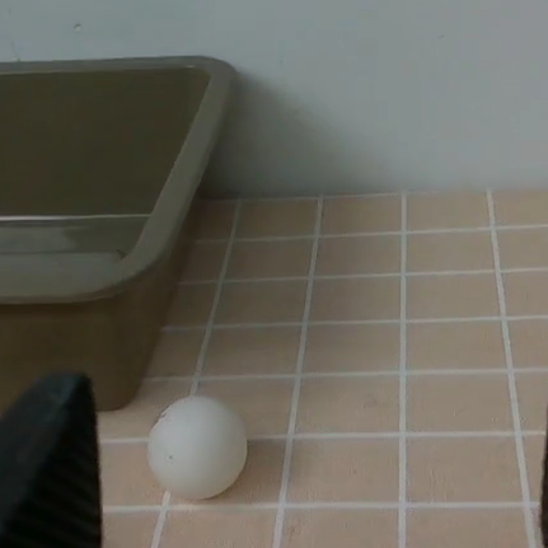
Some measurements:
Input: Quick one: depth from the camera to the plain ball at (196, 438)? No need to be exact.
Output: The depth of the plain ball at (196, 438) is 449 mm.
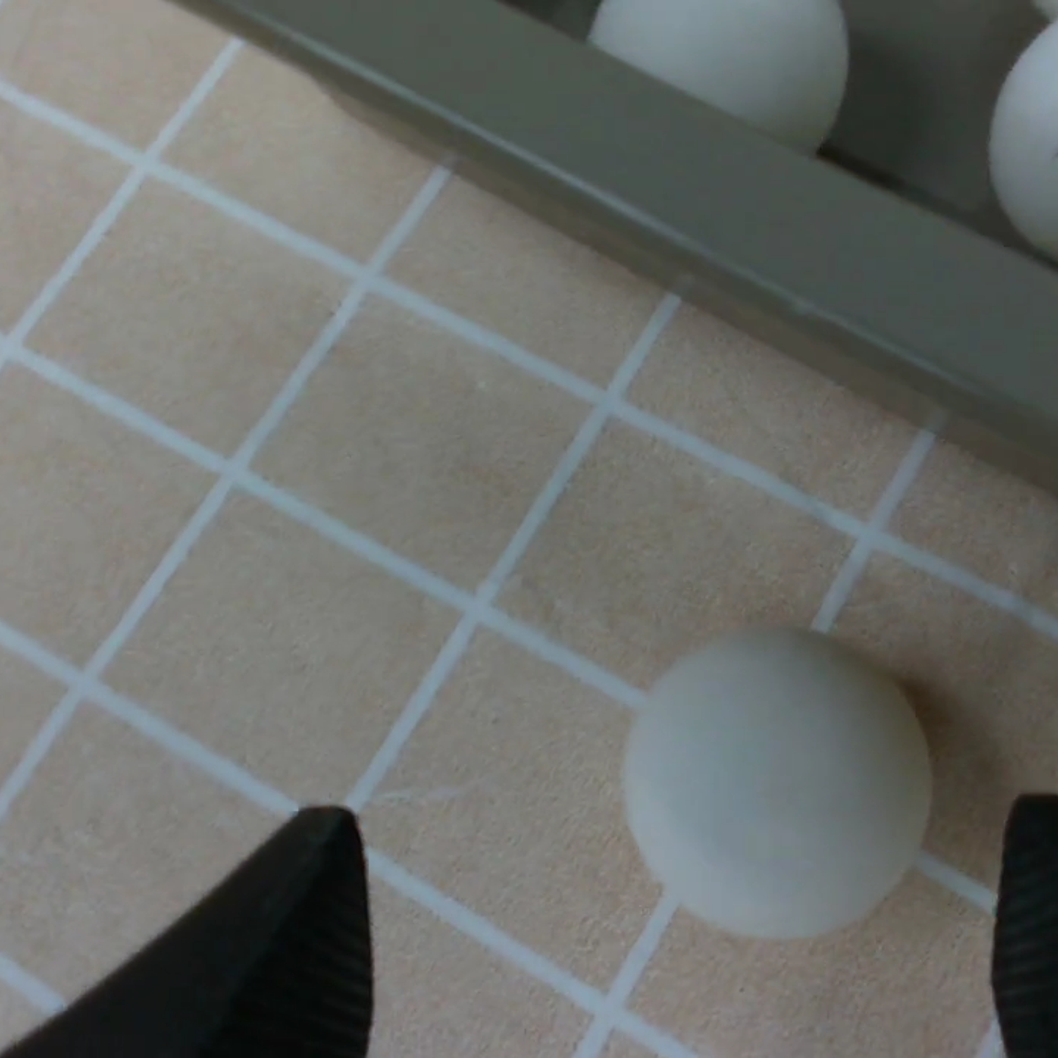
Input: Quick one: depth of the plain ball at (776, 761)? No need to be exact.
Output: The depth of the plain ball at (776, 761) is 160 mm.
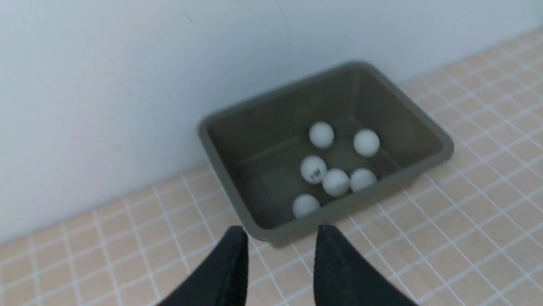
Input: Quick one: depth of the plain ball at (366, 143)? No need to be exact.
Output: The depth of the plain ball at (366, 143) is 611 mm.
